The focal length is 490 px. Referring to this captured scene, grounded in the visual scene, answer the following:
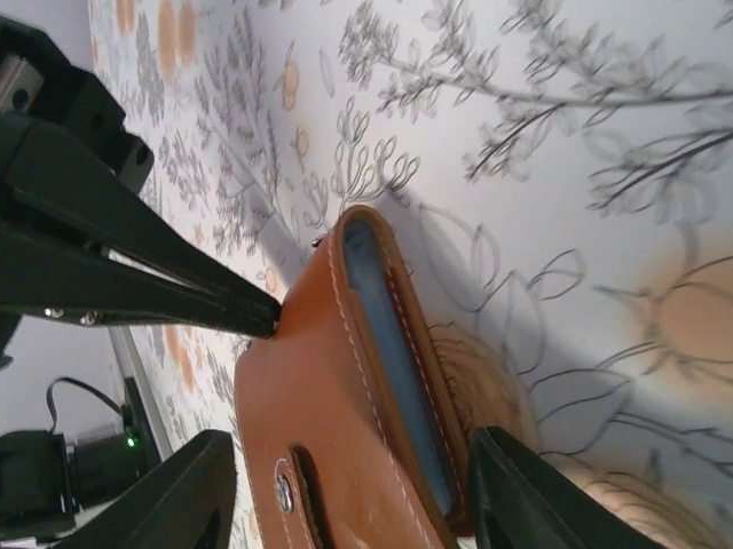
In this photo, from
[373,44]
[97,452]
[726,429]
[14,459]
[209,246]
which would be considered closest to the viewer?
[726,429]

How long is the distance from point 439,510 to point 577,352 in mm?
37

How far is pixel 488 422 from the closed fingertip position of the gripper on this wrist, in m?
0.026

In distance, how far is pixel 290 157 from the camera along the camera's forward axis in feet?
0.507

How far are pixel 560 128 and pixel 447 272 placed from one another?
36 mm

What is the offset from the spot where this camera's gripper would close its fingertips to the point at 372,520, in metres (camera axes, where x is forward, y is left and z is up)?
(0.002, -0.003, -0.014)

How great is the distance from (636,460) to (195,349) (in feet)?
0.871

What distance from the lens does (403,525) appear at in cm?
8.9

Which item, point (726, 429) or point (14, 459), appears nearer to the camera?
point (726, 429)

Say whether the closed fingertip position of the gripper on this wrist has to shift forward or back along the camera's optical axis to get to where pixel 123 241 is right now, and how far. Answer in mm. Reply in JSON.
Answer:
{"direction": "forward", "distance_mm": 35}

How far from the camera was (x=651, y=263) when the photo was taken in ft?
0.223

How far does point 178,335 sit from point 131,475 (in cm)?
21.7

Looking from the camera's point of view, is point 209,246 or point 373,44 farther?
point 209,246

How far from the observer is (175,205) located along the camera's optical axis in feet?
0.955

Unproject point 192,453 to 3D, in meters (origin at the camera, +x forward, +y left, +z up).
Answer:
(0.079, 0.028, -0.029)

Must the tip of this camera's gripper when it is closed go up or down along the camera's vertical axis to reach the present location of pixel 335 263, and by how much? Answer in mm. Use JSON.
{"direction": "up", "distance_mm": 37}

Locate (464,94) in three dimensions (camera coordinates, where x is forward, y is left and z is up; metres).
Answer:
(0.092, -0.018, 0.033)

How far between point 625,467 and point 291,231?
11.6cm

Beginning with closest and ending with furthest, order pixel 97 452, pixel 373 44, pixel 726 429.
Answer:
1. pixel 726 429
2. pixel 373 44
3. pixel 97 452

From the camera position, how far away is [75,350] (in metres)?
0.720

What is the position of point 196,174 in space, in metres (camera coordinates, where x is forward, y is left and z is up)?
(0.246, 0.086, 0.051)

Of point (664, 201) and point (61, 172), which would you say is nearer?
point (664, 201)

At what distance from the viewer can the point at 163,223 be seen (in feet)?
0.442

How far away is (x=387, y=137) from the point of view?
113mm

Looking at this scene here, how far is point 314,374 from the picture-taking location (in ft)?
0.386

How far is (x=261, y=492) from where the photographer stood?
0.511 feet
